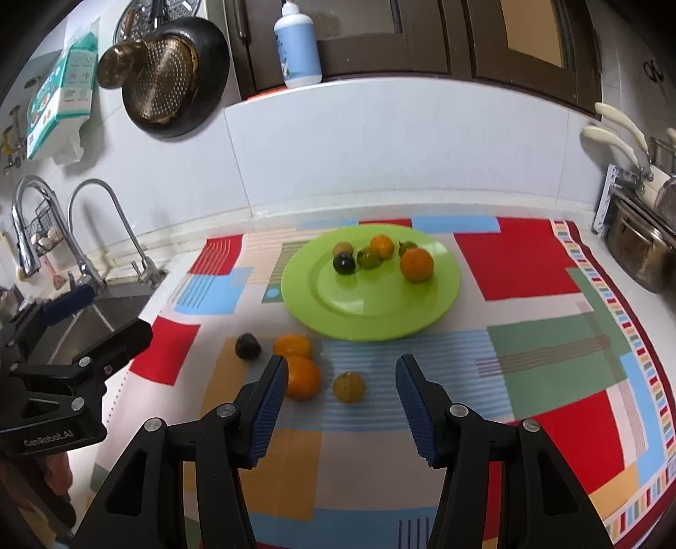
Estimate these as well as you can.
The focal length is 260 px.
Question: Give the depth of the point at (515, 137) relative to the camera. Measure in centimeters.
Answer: Close to 29.9 cm.

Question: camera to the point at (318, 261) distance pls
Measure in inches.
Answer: That's 13.9 in.

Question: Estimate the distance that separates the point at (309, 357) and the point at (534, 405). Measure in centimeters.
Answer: Looks like 22.0 cm.

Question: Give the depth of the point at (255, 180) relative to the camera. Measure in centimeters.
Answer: Depth: 39.3 cm.

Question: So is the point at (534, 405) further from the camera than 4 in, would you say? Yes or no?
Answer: Yes.

